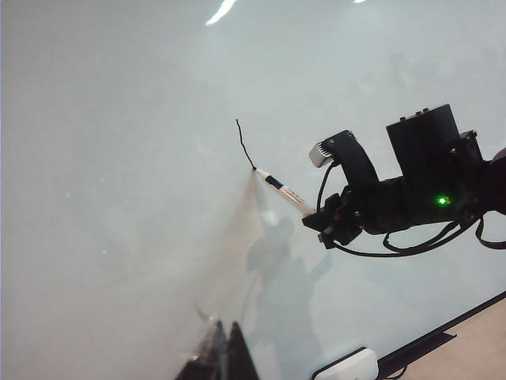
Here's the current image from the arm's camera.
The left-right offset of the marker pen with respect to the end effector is 6.7 cm right.
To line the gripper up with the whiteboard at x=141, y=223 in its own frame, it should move 15.7 cm left and 19.9 cm down.
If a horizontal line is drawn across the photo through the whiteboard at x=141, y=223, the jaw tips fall below it.
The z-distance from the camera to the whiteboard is 49.3 cm.
